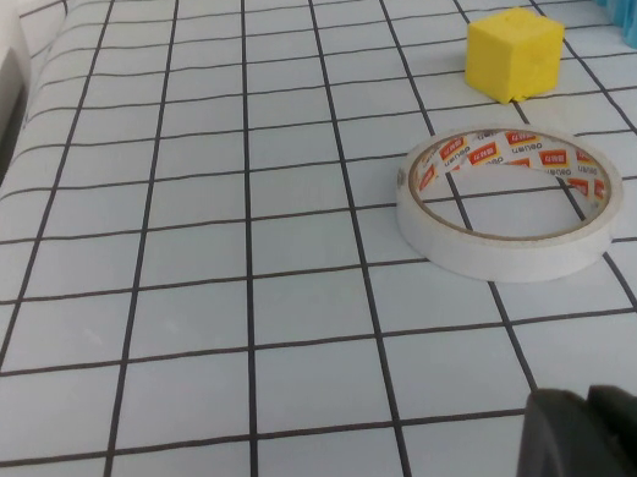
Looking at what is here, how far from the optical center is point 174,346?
0.287 m

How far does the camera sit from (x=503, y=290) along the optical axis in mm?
301

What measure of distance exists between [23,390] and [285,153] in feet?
0.593

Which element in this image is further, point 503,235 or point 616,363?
point 503,235

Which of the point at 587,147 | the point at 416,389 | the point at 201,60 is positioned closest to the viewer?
the point at 416,389

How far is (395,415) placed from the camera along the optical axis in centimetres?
25.6

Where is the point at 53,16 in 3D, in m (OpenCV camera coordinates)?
(-0.214, -0.179, 0.602)

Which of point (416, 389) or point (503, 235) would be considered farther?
point (503, 235)

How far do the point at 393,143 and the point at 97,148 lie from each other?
16.1 centimetres

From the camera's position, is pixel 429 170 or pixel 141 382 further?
pixel 429 170

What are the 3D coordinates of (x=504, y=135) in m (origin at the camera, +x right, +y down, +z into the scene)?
(0.089, -0.049, 0.361)

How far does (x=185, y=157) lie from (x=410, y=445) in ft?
0.696

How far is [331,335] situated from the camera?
28.6cm

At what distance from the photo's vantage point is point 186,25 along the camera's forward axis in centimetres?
53.3

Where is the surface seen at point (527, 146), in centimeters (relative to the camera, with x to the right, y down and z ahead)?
(10.0, -4.4, 36.1)

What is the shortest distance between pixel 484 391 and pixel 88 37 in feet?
1.300

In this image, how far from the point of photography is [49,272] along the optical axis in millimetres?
327

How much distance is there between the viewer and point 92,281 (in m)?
0.320

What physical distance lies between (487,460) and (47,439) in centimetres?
14.9

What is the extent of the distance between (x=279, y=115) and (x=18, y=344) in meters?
0.197

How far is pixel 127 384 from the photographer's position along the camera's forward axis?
0.897ft

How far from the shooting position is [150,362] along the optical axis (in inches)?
11.06

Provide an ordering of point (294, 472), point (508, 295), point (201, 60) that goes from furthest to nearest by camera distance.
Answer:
1. point (201, 60)
2. point (508, 295)
3. point (294, 472)
